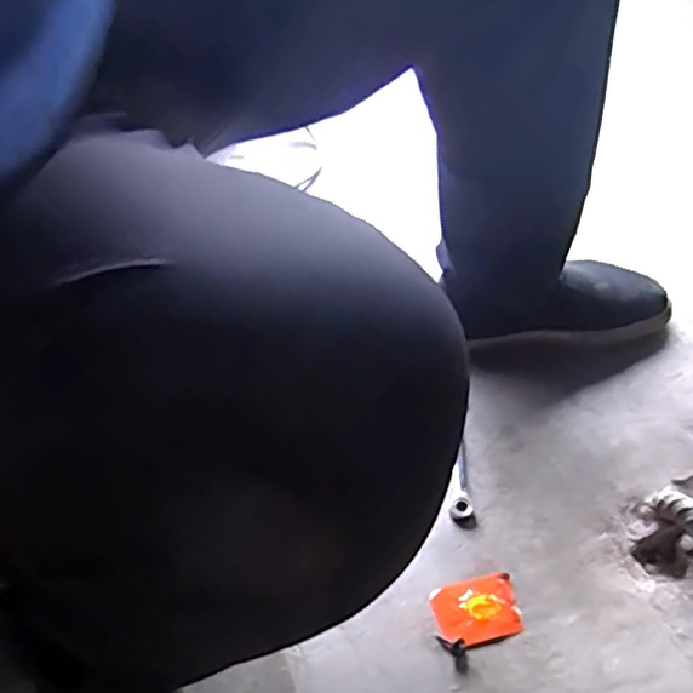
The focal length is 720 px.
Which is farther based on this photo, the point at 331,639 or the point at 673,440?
the point at 673,440

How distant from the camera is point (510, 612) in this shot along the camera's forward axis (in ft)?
1.95

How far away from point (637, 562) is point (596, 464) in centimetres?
10.5

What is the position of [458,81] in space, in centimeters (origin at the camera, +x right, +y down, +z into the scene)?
(9.0, -20.7, 59.5)

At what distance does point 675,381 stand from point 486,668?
1.288 ft

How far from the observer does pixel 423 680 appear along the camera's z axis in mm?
555

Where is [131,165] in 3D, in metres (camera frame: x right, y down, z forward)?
(-0.080, -0.067, 0.283)

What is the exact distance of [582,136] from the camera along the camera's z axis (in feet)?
1.98

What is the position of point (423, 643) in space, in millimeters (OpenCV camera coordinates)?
(64, 248, 575)

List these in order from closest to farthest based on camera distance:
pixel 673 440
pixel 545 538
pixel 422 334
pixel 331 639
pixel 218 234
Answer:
pixel 422 334 < pixel 218 234 < pixel 331 639 < pixel 545 538 < pixel 673 440

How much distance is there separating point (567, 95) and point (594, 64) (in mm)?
27

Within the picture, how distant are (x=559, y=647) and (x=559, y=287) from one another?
0.38m

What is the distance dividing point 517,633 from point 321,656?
0.17m

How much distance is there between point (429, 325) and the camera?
0.24 metres

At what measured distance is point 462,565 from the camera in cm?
63.2

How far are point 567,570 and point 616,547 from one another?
2.42 inches

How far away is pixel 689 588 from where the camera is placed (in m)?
0.61

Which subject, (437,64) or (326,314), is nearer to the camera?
(326,314)

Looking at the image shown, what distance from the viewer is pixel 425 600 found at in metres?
0.60

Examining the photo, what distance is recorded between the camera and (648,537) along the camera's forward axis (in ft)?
2.18

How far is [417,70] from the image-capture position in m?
0.60

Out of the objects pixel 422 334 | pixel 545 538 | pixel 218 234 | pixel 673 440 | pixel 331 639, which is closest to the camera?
pixel 422 334
